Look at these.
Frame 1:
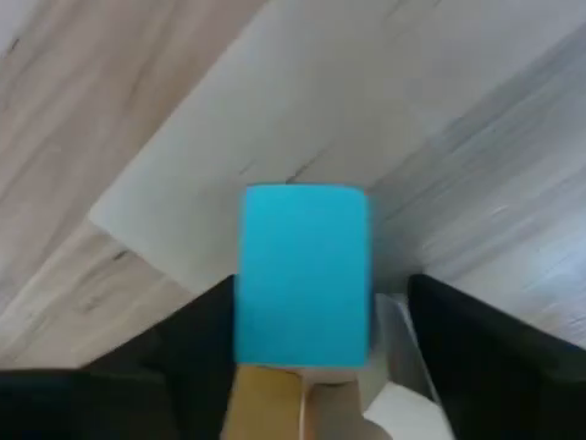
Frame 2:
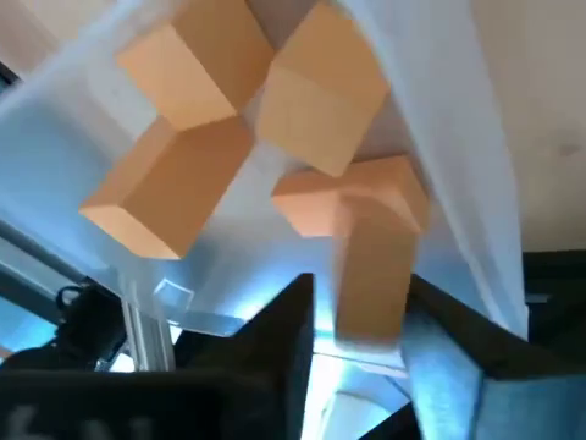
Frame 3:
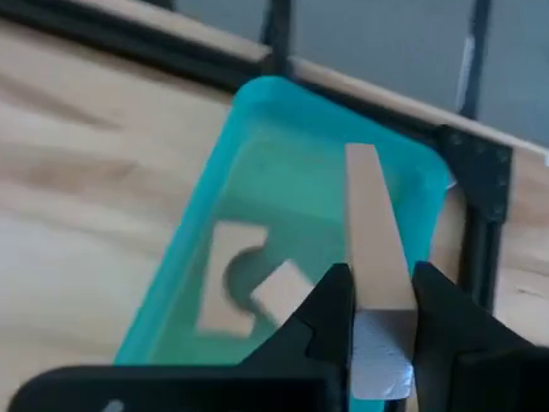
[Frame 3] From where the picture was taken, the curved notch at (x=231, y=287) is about 10.3 inches away.
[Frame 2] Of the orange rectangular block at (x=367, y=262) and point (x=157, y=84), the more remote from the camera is point (x=157, y=84).
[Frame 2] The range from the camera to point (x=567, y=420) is 1.6 inches.
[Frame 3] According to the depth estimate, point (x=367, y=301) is 3.3 inches from the camera.
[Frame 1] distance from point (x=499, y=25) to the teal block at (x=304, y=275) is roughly 2.6 inches
